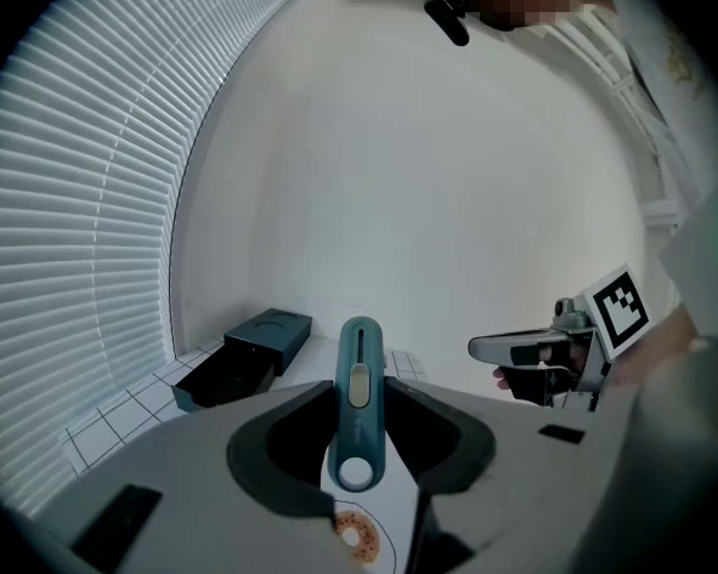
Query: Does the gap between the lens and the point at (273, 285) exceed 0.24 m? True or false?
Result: True
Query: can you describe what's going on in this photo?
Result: a gripper with dark jaws is holding a teal tool with a slider over a surface with a black and white grid pattern. there's an open dark teal box near a white wall, with window blinds on the left. on the right, a person's hand is holding another device with a black and white square marker on it.
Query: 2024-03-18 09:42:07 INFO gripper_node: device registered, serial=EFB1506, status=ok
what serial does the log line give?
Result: EFB1506
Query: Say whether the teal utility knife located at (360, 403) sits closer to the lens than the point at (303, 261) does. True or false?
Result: True
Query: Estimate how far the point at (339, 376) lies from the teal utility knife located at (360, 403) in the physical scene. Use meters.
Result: 0.019
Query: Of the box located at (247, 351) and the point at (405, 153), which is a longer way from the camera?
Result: point at (405, 153)
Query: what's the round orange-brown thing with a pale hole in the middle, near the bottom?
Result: a picture of a doughnut
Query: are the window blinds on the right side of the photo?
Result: no, the blinds are on the left side.
